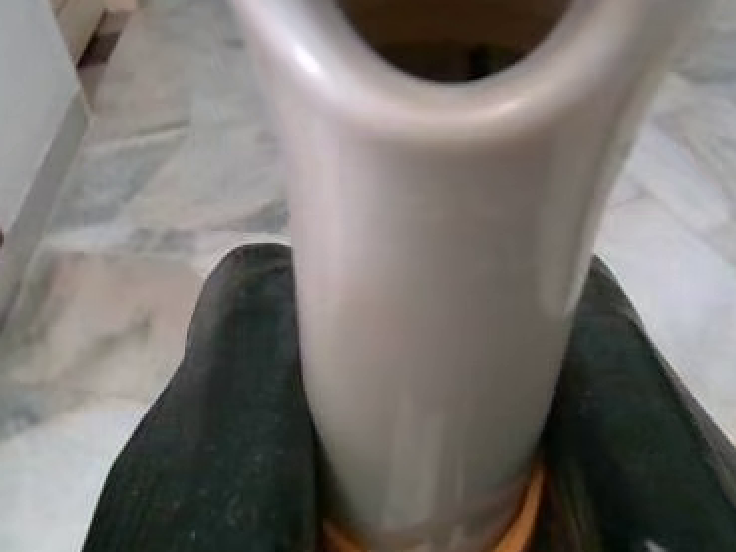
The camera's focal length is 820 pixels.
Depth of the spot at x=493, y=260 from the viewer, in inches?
2.6 in
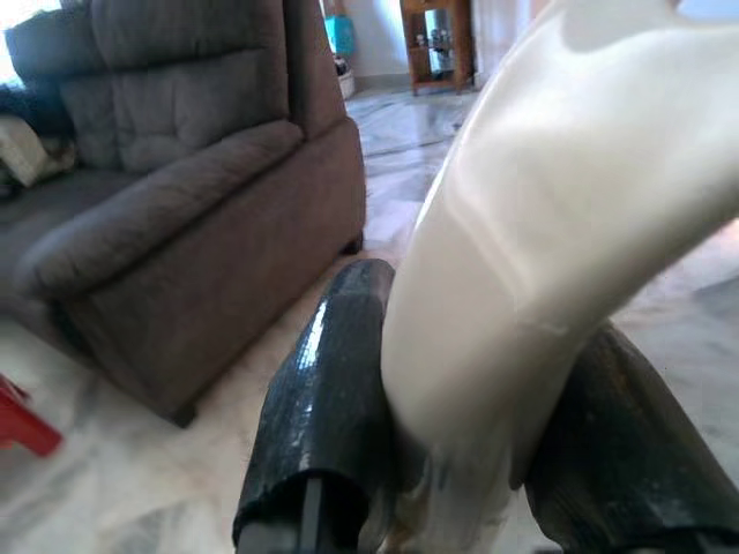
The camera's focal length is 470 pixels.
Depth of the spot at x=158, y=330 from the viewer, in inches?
37.3 in
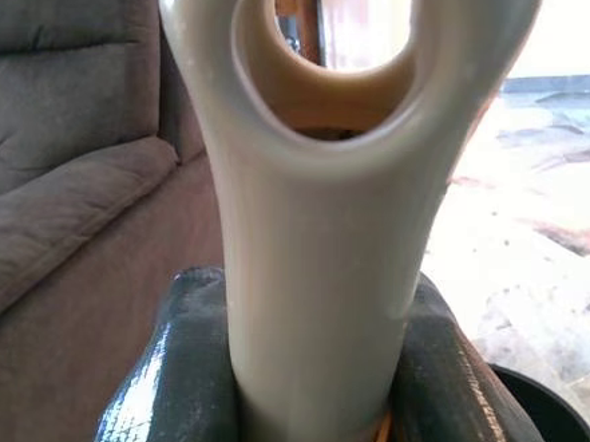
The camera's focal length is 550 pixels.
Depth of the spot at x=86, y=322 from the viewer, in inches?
33.0 in
